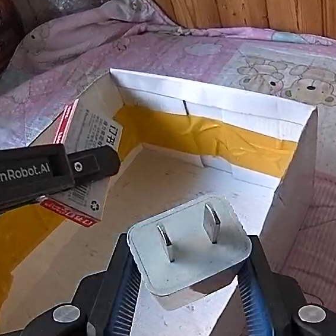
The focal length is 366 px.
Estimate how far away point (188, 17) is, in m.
0.639
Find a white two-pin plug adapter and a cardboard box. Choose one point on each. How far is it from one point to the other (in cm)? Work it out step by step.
White two-pin plug adapter: at (189, 253), depth ≈ 10.2 cm
Cardboard box: at (298, 156), depth ≈ 25.3 cm
Difference in the image plane ≈ 8.3 cm
Depth difference = 25.3 - 10.2 = 15.1 cm
Total distance = √(difference in the image plane² + depth difference²) = √(8.3² + 15.1²) = 17.2 cm
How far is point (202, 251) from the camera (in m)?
0.102
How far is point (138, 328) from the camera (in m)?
0.301
